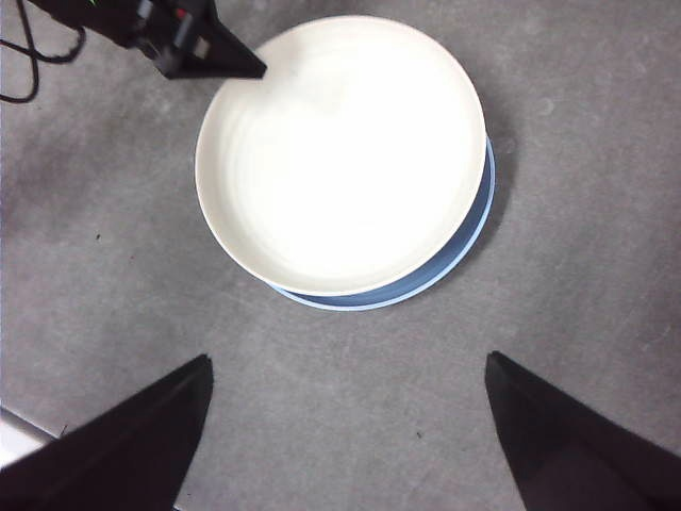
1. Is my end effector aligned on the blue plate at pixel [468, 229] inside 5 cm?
Nope
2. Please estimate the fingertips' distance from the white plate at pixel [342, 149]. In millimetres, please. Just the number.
267
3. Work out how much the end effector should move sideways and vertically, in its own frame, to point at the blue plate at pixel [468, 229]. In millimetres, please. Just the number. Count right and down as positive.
[81, 31]
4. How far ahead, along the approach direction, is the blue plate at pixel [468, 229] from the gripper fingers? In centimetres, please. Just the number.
20.8
